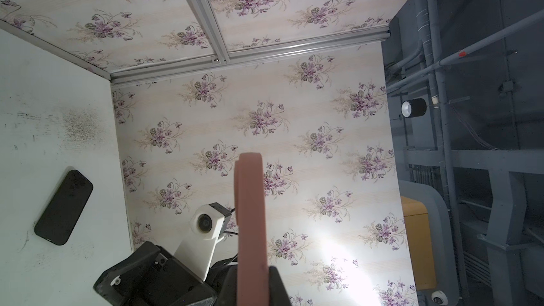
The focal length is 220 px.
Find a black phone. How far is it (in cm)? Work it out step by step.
Position in the image: (56, 224)
Edge pixels: (51, 199), (79, 215)
Span in pixels = √((79 - 51)² + (215 - 199)²) = 32 px
Real span ≈ 6.9 cm
Depth = focal length × real span / span in pixels = 220 × 6.9 / 32 = 47.4 cm
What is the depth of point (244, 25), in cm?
63.2
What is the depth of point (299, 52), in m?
0.77
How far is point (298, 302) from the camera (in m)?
0.79
